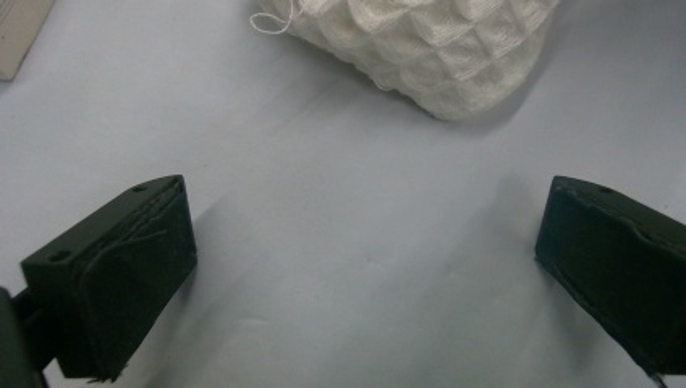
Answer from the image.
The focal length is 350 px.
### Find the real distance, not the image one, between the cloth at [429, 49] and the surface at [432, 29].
0.5 cm

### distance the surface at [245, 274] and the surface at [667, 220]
9.2 cm

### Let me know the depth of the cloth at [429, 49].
9.2 cm

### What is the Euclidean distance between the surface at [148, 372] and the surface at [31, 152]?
7.7 cm

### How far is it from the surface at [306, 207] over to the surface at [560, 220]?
6.3 cm

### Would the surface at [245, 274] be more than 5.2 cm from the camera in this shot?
Yes

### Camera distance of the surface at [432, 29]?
9.0 cm

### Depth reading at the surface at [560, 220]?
7.5 cm

